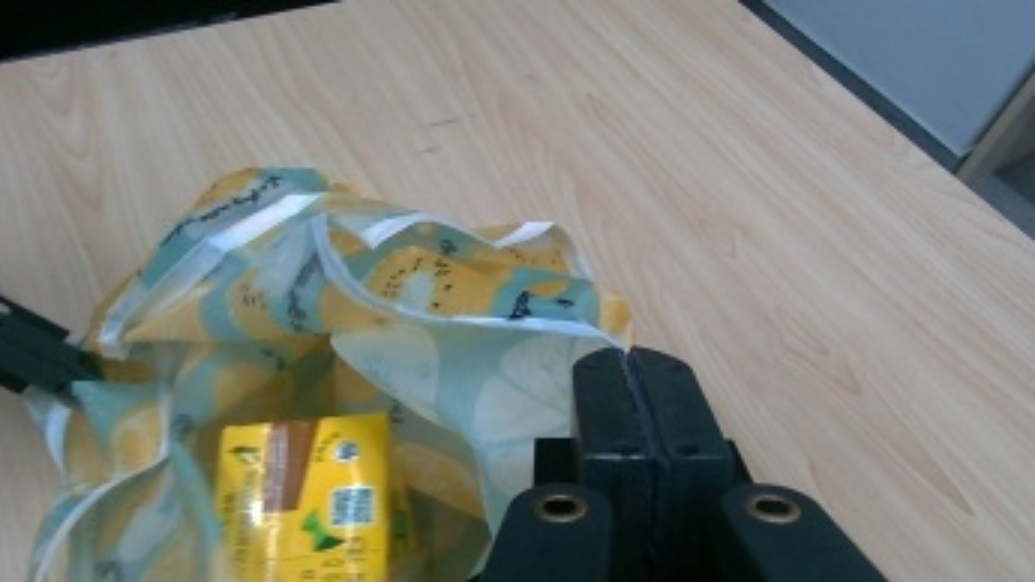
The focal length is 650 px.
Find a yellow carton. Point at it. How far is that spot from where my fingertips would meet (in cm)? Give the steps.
Where the fingertips would meet: pixel (620, 397), depth ≈ 11.2 cm
Yellow carton: pixel (301, 469), depth ≈ 15.6 cm
Forward = object depth - fingertip depth = 15.6 - 11.2 = 4.4 cm
Right of the fingertips ≈ -7.3 cm
Down from the fingertips ≈ 2.0 cm
Total distance = √(forward² + right² + down²) = √(4.4² + (-7.3)² + 2.0²) = 8.8 cm
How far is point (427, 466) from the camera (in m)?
0.168
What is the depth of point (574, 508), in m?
0.073
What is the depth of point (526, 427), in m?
0.134
